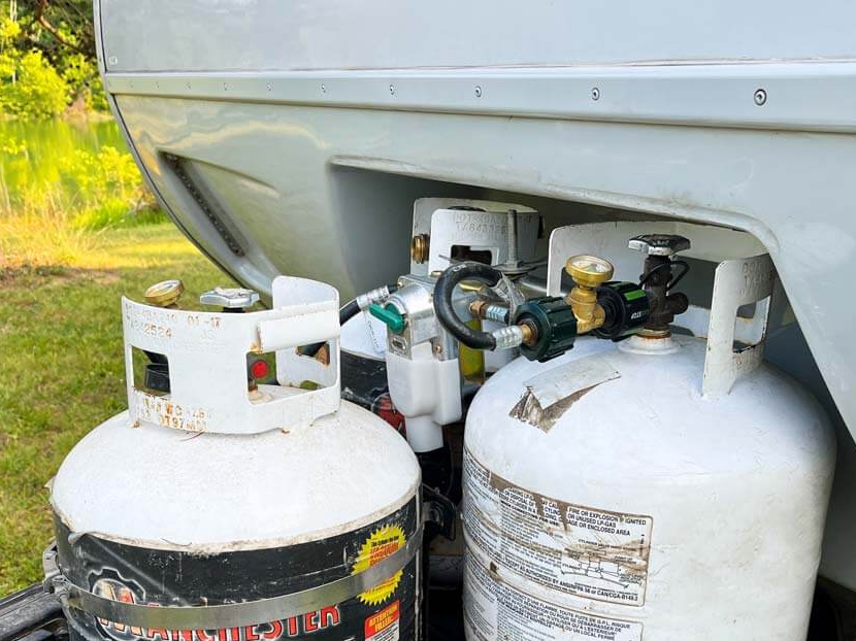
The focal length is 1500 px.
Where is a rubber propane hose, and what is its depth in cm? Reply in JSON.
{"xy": [450, 313], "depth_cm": 128.3}
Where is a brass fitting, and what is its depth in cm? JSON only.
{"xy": [588, 290], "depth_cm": 125.3}
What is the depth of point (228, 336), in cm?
120.5
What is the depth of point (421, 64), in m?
1.312
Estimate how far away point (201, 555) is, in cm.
116.7
